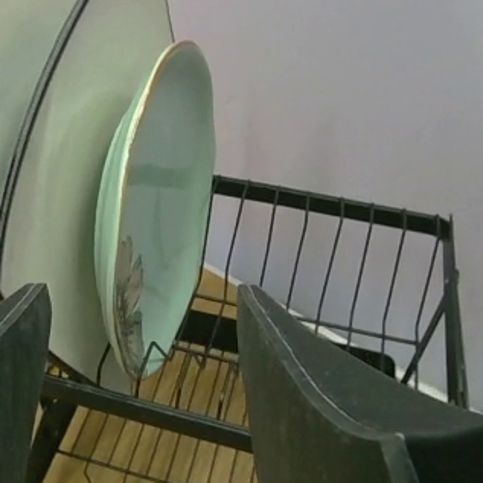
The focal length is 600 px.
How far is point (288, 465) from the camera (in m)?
0.085
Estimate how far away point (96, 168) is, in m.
0.304
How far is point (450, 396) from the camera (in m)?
0.326
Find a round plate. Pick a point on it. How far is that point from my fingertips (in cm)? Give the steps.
Where the fingertips would meet: at (141, 299), depth ~ 14.9 cm
Round plate: at (157, 171), depth ~ 35.7 cm
Ahead = object depth - fingertip depth = 35.7 - 14.9 = 20.8 cm
Right of the fingertips ~ 0.1 cm
Down from the fingertips ~ -5.0 cm
Total distance = sqrt(ahead**2 + right**2 + down**2) = sqrt(20.8**2 + 0.1**2 + (-5.0)**2) = 21.4 cm
